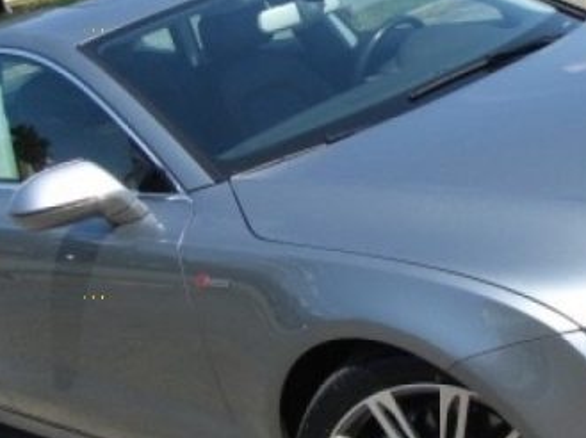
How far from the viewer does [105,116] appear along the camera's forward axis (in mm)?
3860

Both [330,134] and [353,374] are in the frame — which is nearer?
[353,374]

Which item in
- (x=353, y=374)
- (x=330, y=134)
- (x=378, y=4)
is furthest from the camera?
(x=378, y=4)

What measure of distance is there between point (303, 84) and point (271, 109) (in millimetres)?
164

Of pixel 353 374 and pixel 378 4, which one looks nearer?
pixel 353 374

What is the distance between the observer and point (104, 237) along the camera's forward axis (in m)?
3.69

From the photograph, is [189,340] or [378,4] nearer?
[189,340]

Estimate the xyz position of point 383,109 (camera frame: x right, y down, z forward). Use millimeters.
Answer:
(252, -304, 3728)

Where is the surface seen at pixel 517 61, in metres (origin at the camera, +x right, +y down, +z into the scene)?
(0.66, -0.47, 3.94)

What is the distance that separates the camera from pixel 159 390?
3.70 metres

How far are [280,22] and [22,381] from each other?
138 cm

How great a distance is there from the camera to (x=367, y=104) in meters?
3.79

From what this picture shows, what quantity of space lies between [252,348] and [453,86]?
1015mm

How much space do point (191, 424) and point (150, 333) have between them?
0.27m

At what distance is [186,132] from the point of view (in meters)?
3.69

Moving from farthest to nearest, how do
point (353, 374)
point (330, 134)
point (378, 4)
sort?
point (378, 4), point (330, 134), point (353, 374)

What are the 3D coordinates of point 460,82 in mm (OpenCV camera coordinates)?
(479, -391, 3827)

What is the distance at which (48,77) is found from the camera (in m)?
4.11

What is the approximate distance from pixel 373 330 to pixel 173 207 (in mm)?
814

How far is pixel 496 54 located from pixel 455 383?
143 centimetres

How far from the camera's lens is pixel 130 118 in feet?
12.4

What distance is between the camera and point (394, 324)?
290 cm

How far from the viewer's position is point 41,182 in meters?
3.51
